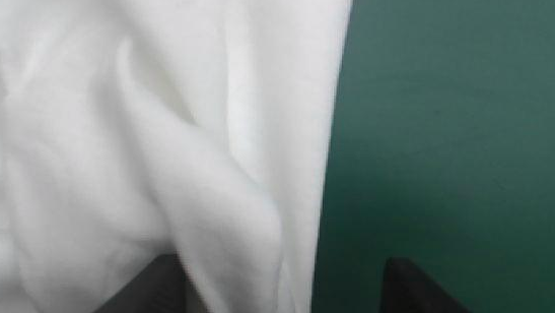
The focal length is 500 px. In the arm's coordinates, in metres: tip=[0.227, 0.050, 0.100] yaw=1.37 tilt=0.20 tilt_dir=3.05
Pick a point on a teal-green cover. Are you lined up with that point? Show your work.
Teal-green cover: pixel (462, 92)
Where the gripper would land: (283, 292)
Error right in the picture ≈ 0.047 m
Error up in the picture ≈ 0.048 m
Picture right, in the arm's axes = (cos(yaw), sin(yaw)) = (cos(1.37), sin(1.37)) = (0.199, 0.980)
Picture up, in the arm's axes = (-sin(yaw), cos(yaw)) = (-0.980, 0.199)
Move = error right × picture right + error up × picture up = 0.047 × (0.199, 0.980) + 0.048 × (-0.980, 0.199) = (-0.038, 0.056) m
New position = tip + move = (0.227, 0.050) + (-0.038, 0.056) = (0.189, 0.106) m
Length of the move = √((-0.038)² + 0.056²) = 0.068 m
Lined up (within 0.02 m)? 0.068 ≥ 0.02, so no
